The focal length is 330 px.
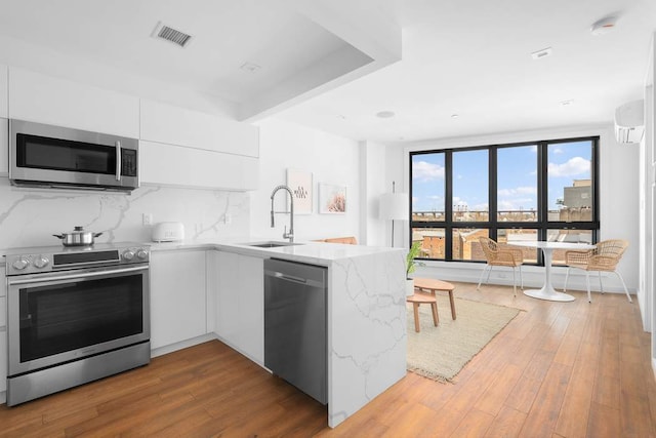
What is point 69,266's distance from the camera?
2150 millimetres

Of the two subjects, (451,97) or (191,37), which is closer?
(191,37)

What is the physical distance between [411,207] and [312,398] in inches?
189

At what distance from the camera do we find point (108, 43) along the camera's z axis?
2.49 metres

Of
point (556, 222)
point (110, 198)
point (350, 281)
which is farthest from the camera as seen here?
point (556, 222)

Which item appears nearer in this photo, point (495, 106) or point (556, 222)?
point (495, 106)

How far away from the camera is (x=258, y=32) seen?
2.38 m

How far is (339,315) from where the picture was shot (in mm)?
1801

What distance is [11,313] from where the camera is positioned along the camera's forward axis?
1.97m

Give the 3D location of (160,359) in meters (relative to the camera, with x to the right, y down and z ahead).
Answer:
(-1.33, 1.11, 2.63)

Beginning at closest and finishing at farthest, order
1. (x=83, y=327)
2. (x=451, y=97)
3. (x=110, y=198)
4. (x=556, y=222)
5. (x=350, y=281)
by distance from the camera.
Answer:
(x=350, y=281) < (x=83, y=327) < (x=110, y=198) < (x=451, y=97) < (x=556, y=222)

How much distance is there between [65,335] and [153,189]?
1441 millimetres

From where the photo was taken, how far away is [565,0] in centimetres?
206

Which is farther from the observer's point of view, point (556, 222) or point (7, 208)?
point (556, 222)

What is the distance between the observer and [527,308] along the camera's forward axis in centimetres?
403

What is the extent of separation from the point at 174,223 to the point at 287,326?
5.61 ft

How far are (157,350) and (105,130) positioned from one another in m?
1.79

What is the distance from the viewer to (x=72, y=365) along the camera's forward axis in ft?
7.13

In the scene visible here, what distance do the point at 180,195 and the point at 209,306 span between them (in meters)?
1.17

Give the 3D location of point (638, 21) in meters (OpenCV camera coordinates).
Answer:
(2.11, -1.35, 2.26)

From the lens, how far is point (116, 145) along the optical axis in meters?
2.61

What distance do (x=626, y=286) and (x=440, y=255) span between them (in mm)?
2599

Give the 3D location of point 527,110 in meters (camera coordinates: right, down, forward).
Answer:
(2.54, -1.38, 4.22)
